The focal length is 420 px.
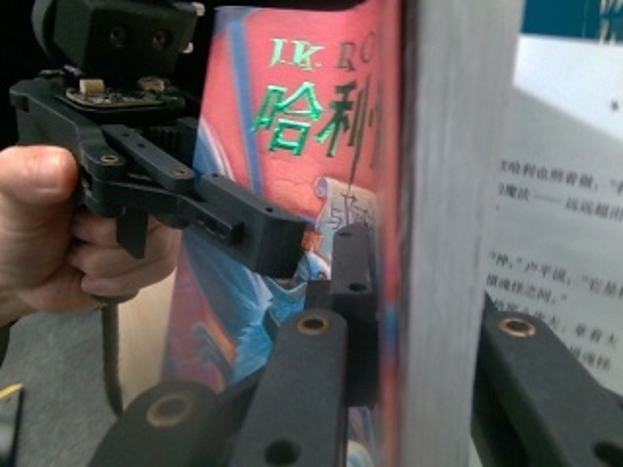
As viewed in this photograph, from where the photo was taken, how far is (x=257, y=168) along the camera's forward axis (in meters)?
0.175

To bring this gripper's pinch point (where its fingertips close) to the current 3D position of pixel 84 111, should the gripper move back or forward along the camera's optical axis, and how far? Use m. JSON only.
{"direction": "forward", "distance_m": 0.074}

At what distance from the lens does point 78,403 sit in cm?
132.1

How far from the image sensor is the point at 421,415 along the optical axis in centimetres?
6.6

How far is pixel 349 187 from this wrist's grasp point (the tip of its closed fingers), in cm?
4.9

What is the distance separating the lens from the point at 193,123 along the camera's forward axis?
0.663 ft

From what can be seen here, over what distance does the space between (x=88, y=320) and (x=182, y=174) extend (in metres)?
1.689

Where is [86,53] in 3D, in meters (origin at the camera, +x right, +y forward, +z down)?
(-0.095, 0.189, -0.077)

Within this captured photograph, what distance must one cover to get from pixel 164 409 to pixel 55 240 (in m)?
0.183

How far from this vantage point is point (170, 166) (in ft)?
0.530

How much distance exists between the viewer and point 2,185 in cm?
18.0

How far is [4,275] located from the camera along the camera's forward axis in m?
0.224

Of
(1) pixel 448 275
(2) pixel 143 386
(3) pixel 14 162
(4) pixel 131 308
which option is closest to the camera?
(1) pixel 448 275

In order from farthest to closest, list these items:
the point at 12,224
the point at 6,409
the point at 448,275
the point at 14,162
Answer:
the point at 6,409
the point at 12,224
the point at 14,162
the point at 448,275

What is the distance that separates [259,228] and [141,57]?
0.403 feet

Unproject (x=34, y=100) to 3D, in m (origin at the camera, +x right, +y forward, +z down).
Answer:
(-0.115, 0.187, -0.056)

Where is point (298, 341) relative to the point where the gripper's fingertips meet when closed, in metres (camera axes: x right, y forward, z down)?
(-0.022, -0.043, 0.011)

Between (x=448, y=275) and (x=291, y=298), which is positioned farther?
(x=291, y=298)

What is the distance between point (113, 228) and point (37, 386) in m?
1.541

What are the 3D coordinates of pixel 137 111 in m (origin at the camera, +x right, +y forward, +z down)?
(-0.076, 0.194, -0.054)

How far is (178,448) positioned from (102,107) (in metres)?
0.170

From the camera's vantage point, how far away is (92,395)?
1.328m

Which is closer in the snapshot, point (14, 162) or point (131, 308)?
point (14, 162)

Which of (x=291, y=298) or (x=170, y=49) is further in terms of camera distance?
(x=170, y=49)

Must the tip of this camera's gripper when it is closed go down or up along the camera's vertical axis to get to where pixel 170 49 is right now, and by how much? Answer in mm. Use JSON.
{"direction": "up", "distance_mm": 97}

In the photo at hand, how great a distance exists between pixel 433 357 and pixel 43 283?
0.231 m

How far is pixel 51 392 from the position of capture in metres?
1.397
